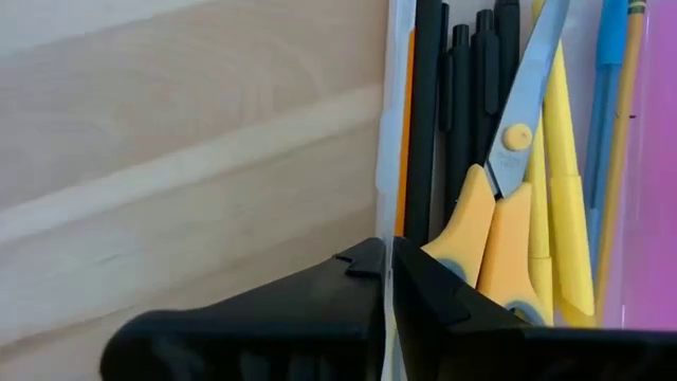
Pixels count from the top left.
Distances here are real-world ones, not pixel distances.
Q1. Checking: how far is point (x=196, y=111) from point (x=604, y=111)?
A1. 149 mm.

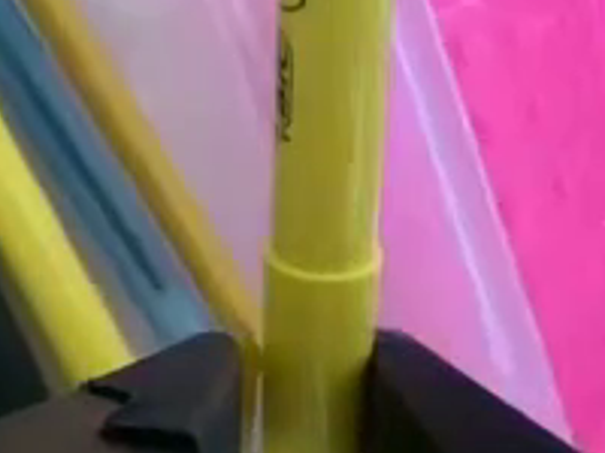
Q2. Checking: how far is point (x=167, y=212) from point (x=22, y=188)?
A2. 27 mm.

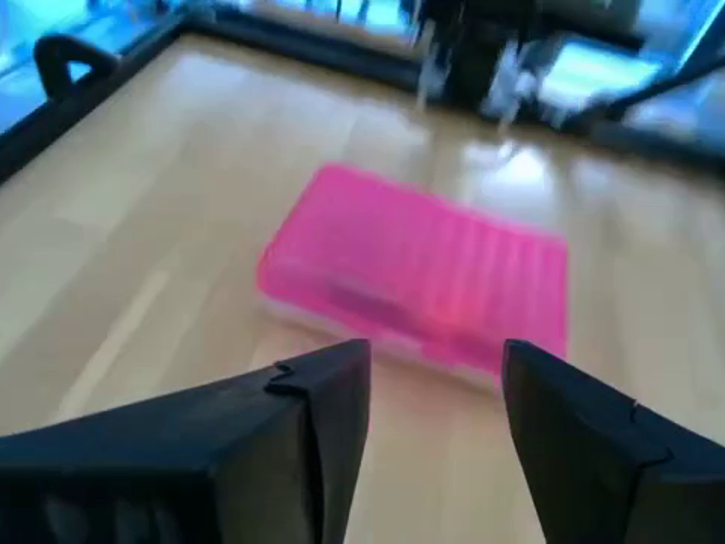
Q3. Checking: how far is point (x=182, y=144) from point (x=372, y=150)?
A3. 189 mm.

